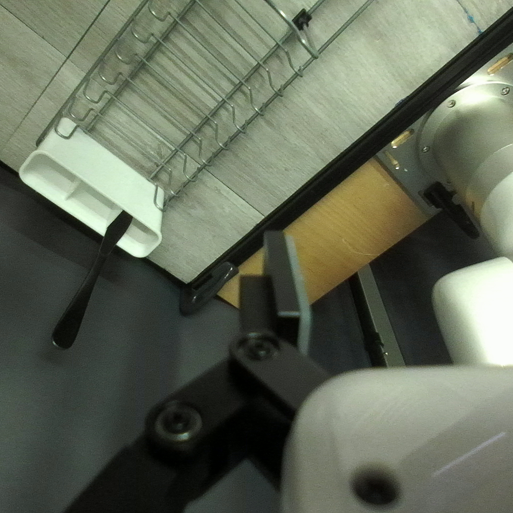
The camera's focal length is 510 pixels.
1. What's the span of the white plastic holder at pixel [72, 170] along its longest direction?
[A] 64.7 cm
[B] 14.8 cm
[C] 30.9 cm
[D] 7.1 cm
[B] 14.8 cm
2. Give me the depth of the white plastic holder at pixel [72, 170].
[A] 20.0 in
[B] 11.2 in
[A] 20.0 in
